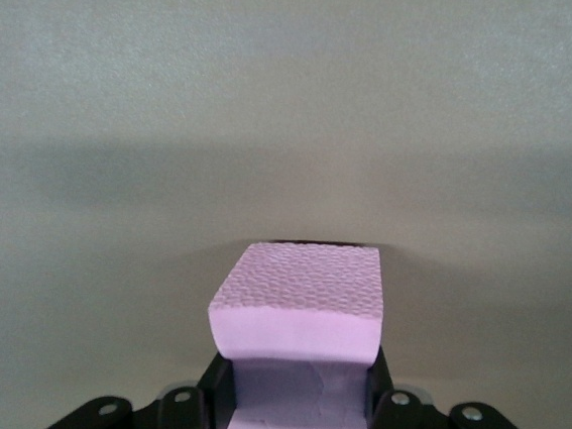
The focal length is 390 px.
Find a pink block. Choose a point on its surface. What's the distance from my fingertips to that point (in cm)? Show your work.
Where the fingertips would meet: pixel (301, 376), depth ≈ 16.4 cm
Pink block: pixel (297, 310), depth ≈ 12.7 cm
Forward = object depth - fingertip depth = 12.7 - 16.4 = -3.7 cm
Right of the fingertips ≈ 0.1 cm
Down from the fingertips ≈ -3.6 cm
Distance = sqrt(forward^2 + right^2 + down^2) = sqrt((-3.7)^2 + 0.1^2 + (-3.6)^2) = 5.2 cm
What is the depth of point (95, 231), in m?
0.200
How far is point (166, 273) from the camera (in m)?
0.205
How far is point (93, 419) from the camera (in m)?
0.102
